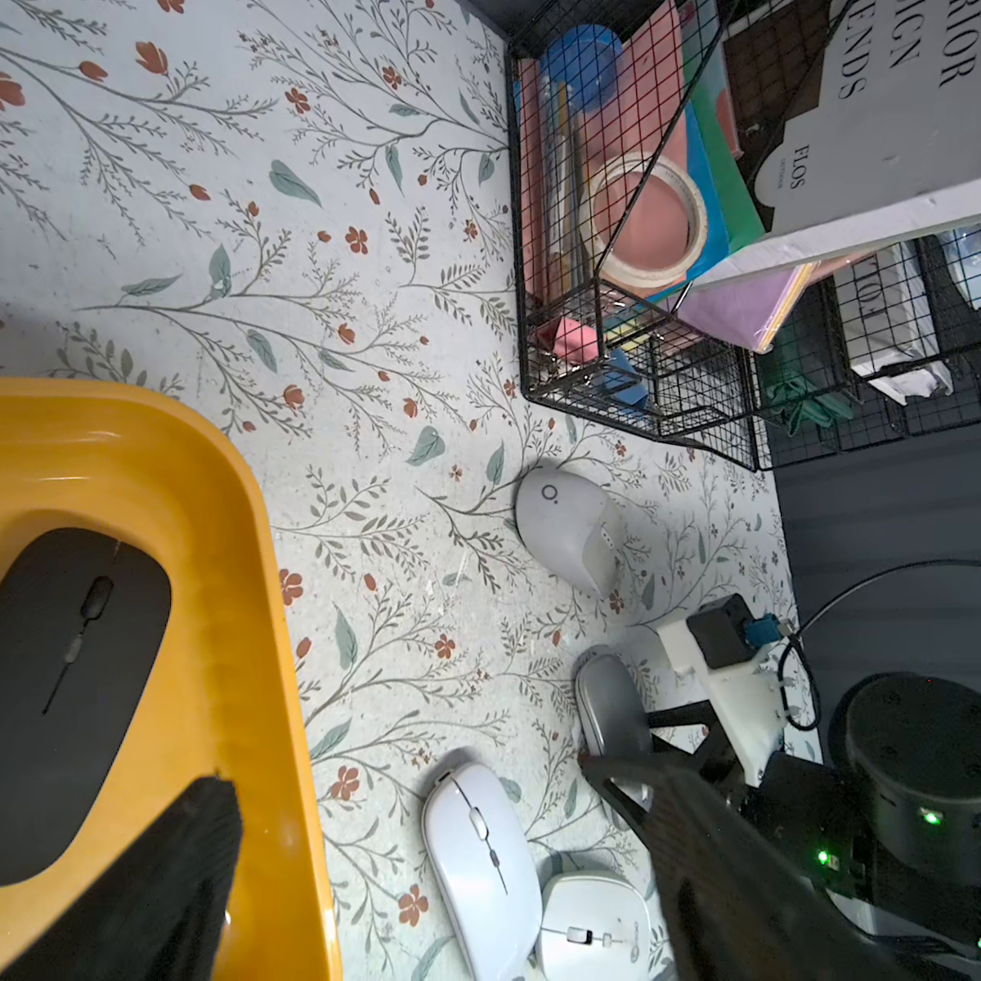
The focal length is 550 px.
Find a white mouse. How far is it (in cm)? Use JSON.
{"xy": [565, 512], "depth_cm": 37.1}
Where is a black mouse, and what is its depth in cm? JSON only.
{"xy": [9, 758], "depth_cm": 17.4}
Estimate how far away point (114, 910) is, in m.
0.065
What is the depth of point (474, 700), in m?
0.332
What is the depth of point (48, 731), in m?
0.181
